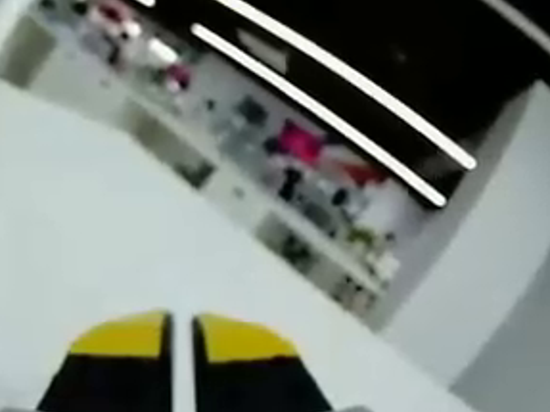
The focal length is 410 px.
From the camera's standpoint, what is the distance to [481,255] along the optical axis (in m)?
2.484

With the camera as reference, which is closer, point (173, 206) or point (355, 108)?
point (173, 206)

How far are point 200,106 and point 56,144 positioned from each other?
4.819 metres

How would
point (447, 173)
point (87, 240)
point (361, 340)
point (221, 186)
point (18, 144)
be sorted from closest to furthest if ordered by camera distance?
1. point (87, 240)
2. point (18, 144)
3. point (361, 340)
4. point (221, 186)
5. point (447, 173)

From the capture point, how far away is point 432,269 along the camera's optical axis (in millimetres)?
2520

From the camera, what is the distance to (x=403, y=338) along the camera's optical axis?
8.264ft

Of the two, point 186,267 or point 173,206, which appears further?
point 173,206

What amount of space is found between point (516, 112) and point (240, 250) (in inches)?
108.77

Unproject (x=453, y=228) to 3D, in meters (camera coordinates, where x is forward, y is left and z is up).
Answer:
(2.610, -1.227, -0.195)

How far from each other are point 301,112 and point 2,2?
506.3cm

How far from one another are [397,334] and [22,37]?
3730 mm

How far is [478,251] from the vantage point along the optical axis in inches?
97.97

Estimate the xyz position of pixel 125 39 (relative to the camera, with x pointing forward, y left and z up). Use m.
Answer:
(4.443, 1.799, 2.036)

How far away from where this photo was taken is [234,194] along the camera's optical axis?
2296 mm

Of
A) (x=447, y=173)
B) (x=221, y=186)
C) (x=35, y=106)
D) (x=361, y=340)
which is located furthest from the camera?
(x=447, y=173)

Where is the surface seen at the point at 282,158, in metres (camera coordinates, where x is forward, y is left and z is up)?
(4.951, -0.096, 0.578)

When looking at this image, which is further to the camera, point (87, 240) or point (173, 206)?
point (173, 206)

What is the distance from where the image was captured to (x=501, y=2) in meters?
2.156

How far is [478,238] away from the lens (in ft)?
8.163

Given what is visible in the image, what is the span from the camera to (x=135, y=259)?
40.5 centimetres

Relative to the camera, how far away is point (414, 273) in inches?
107.91

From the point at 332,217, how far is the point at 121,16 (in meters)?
3.478

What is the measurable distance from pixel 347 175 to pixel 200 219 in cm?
444.5
